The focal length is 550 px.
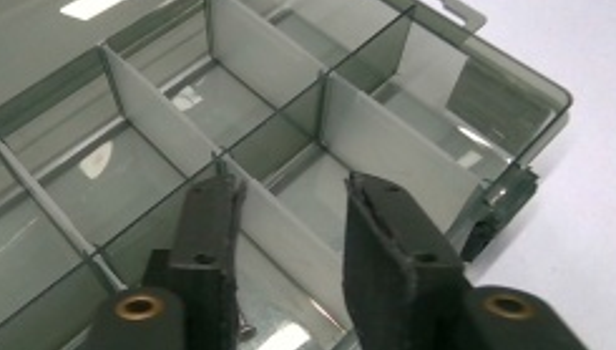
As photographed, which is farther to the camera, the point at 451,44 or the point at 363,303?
the point at 451,44

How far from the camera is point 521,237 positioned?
0.21 m

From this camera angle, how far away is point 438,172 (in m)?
0.18

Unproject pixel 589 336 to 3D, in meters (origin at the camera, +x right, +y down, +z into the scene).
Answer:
(0.091, 0.053, 0.189)

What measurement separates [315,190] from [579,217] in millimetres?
96

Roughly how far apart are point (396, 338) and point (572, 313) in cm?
13.8

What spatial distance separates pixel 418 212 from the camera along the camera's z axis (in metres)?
0.09

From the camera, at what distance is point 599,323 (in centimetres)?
19.1

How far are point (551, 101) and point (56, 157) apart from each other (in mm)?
178

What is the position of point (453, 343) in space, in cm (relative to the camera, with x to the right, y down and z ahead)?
(1.9, 2.2, 7.4)

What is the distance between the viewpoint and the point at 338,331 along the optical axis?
0.18 meters

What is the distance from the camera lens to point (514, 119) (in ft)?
0.67

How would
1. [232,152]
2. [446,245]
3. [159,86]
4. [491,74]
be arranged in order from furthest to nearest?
[159,86] > [491,74] > [232,152] > [446,245]

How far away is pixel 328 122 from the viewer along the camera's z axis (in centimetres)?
20.5

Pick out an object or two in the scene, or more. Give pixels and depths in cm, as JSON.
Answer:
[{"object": "divider", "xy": [275, 227], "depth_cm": 16.9}]

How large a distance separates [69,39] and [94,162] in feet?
0.22

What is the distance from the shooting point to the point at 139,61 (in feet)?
0.74

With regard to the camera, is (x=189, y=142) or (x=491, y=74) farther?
(x=491, y=74)
